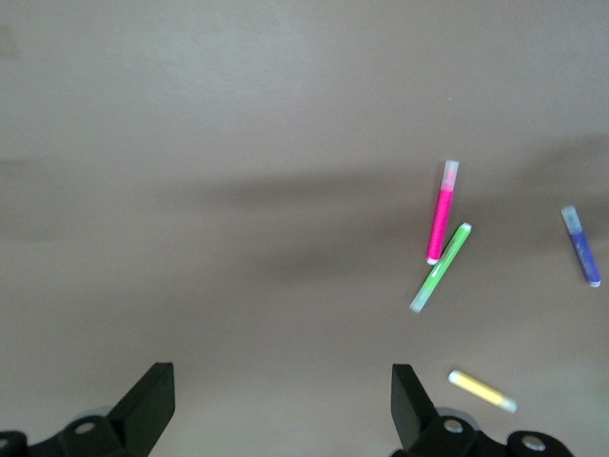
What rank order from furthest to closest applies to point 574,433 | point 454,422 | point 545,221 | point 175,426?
point 574,433 → point 175,426 → point 545,221 → point 454,422

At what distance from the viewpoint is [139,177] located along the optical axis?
0.408 m

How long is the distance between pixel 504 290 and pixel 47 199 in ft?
1.915

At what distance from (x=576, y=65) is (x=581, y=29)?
0.118 feet

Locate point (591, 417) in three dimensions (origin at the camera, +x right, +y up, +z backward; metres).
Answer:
(0.469, -0.305, -0.606)

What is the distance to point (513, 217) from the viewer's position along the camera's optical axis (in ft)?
1.564

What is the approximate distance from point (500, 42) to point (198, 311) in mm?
475

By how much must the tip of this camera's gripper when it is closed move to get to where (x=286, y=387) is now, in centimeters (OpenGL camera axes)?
(-1.9, -15.6, -35.3)

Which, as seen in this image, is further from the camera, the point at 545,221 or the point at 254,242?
the point at 545,221

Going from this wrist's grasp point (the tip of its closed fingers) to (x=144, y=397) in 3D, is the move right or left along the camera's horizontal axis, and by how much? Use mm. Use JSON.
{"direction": "left", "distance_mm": 44}

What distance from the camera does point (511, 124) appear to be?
43.9 centimetres

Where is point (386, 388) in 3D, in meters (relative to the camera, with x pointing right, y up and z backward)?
(0.116, -0.229, -0.538)

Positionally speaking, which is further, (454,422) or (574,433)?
(574,433)

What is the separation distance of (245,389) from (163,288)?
0.185 meters

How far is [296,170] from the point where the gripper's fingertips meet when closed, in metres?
0.294

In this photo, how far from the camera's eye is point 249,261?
0.453 meters

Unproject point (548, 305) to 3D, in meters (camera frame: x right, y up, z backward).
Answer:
(0.347, -0.104, -0.526)

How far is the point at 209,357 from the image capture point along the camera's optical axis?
488 millimetres

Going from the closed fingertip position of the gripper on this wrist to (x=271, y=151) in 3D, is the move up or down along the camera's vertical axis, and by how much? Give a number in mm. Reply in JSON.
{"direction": "up", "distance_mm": 153}

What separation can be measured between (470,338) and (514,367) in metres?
0.097

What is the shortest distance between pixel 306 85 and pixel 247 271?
228 mm

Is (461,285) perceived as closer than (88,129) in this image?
No

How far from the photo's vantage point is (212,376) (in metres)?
0.498

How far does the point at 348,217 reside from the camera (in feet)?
1.478

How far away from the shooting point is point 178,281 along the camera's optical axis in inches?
17.74

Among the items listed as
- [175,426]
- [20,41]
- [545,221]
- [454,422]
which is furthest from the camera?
[175,426]

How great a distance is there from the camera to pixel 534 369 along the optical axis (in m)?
0.560
